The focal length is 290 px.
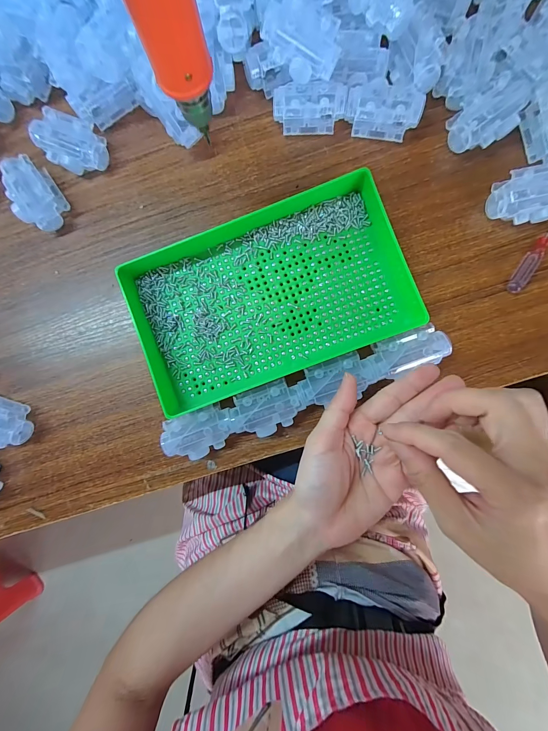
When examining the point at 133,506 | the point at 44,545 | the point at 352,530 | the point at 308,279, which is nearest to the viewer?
the point at 352,530

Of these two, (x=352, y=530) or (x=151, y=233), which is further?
(x=151, y=233)

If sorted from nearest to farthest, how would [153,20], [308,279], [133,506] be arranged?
[153,20], [308,279], [133,506]

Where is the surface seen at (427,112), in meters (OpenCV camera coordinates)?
(0.153, -0.253, 0.285)

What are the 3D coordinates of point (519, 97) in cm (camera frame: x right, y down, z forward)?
(22.1, -24.2, 25.8)

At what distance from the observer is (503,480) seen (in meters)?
0.159

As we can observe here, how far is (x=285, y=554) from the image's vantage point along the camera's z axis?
22.7 cm

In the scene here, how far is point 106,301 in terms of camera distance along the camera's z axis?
0.976 feet

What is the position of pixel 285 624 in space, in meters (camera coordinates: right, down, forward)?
(0.011, 0.265, 0.304)

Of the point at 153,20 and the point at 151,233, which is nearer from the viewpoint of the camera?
the point at 153,20

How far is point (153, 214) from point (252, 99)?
0.157 metres

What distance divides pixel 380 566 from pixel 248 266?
36.6 cm

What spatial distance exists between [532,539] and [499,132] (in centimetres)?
33.5

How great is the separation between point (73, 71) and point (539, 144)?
1.419ft

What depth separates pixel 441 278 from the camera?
0.286 meters

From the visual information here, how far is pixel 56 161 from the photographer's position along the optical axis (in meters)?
0.283

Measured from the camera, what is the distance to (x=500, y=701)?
0.788 m

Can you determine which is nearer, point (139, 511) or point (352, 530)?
point (352, 530)

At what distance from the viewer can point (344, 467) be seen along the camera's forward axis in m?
0.215

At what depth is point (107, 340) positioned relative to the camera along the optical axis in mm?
297

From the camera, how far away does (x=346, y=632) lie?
28.8cm

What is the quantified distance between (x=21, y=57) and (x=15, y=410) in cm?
34.2

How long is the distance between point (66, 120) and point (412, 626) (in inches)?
24.48
